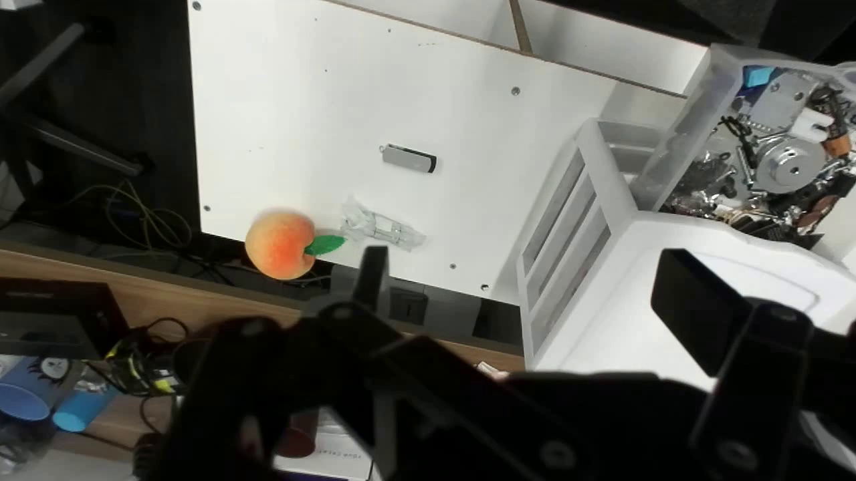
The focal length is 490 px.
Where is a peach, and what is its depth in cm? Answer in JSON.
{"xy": [279, 245], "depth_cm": 51.6}
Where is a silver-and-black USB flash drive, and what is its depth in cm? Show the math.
Pixel: (410, 159)
Opposite edges: (379, 150), (435, 166)
Size in the image = sqrt((435 - 379)^2 + (166 - 150)^2) = 58 px
Physical size ≈ 6.0 cm
Depth = focal length * physical size / size in the image = 490 * 6.0 / 58 = 50.7 cm
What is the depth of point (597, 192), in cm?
40.1
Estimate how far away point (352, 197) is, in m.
0.55
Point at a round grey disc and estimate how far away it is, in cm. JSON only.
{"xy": [792, 166], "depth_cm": 34.8}
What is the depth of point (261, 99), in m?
0.49
